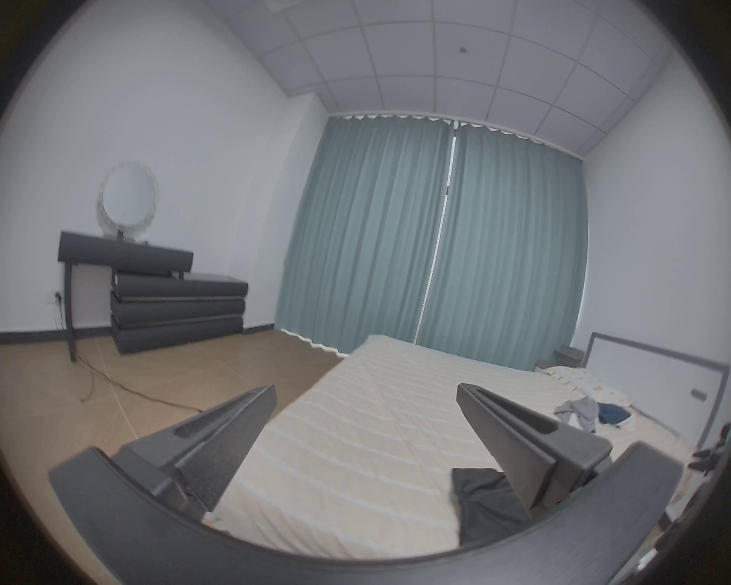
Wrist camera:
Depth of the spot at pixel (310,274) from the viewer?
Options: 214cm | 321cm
214cm

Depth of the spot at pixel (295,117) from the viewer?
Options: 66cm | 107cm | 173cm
173cm

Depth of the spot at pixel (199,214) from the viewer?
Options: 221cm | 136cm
136cm

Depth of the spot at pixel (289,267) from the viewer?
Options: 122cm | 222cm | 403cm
222cm

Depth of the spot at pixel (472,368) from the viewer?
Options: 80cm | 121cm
121cm

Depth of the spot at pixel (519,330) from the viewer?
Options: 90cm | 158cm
158cm

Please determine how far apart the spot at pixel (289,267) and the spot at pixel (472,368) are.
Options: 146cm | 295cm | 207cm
207cm

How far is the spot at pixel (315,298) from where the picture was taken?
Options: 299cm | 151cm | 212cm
212cm

